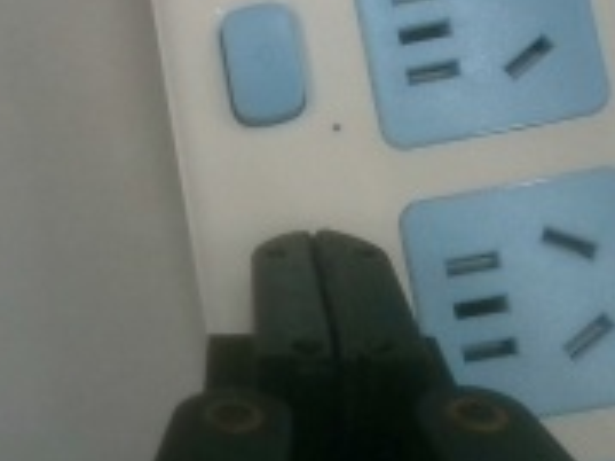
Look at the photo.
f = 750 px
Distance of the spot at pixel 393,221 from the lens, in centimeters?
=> 11.2 centimeters
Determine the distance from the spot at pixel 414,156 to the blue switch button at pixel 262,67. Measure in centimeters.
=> 2.6 centimeters
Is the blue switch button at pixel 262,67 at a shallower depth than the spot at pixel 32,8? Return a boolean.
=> true
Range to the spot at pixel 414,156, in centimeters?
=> 11.3 centimeters
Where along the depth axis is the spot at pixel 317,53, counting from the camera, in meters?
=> 0.114 meters
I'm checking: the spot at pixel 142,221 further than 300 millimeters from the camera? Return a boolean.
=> false
